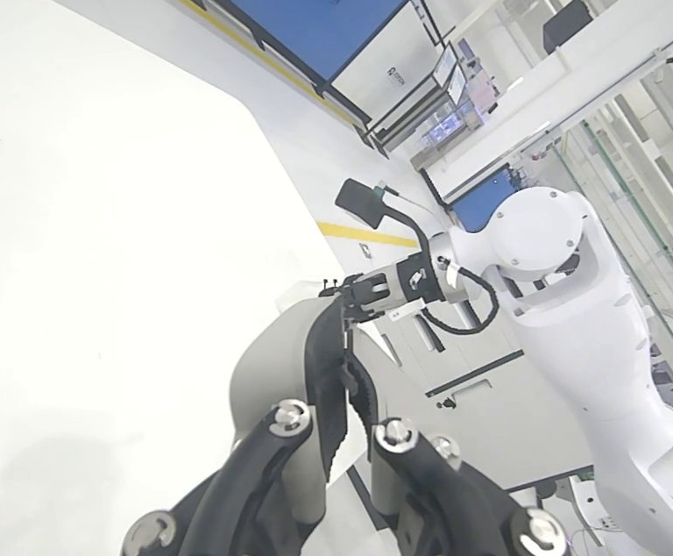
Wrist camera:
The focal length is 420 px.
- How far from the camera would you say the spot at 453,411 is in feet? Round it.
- 4 feet
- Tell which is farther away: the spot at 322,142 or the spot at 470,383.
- the spot at 322,142
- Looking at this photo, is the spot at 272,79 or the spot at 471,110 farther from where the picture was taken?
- the spot at 471,110
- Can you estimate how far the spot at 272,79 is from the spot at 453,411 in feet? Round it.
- 8 feet
